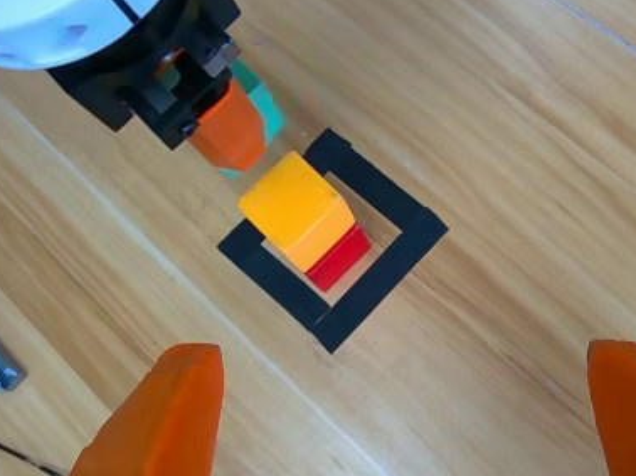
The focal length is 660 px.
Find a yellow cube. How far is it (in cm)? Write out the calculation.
Pixel: (291, 206)
Edges: (263, 177), (332, 246)
Size in pixels = √((332 - 263)² + (246 - 177)²) = 98 px
Real size ≈ 4.9 cm
Distance from the camera = focal length × real size / size in pixels = 660 × 4.9 / 98 = 33.0 cm
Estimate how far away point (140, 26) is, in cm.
20.6
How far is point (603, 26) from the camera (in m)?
0.40
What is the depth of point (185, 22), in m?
0.22
